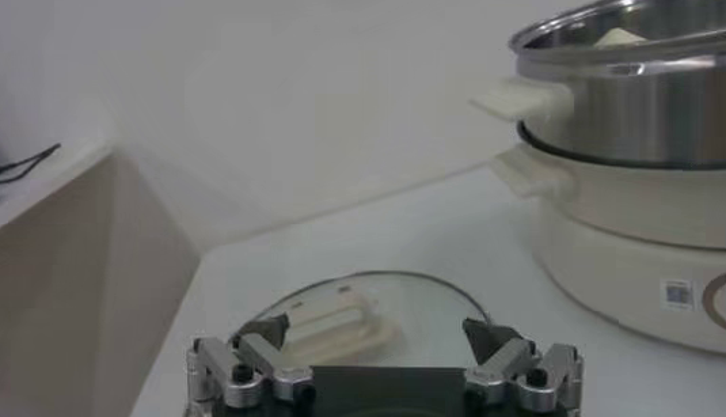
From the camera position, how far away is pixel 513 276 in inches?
17.45

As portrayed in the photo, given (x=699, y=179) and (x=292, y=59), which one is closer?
(x=699, y=179)

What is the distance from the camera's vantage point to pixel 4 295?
713 mm

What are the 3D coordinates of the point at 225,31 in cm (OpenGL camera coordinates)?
(-18.4, 23.6, -59.7)

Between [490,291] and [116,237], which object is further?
[116,237]

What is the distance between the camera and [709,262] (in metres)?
0.273

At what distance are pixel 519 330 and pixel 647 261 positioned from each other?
0.121 m

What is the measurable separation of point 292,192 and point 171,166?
182mm

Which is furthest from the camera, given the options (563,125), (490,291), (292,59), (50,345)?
(50,345)

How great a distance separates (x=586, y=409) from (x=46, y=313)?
0.807 m

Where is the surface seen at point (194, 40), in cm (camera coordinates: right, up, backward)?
(-22.6, 22.5, -59.8)

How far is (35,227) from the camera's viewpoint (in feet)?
2.213

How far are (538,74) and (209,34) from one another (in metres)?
0.456

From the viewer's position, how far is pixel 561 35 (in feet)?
1.346

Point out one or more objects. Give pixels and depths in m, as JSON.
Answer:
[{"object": "steamer", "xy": [657, 113], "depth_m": 0.249}]

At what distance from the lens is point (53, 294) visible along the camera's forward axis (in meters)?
0.720

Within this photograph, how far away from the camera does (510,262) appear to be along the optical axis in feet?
1.525

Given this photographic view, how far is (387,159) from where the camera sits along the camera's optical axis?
683 mm
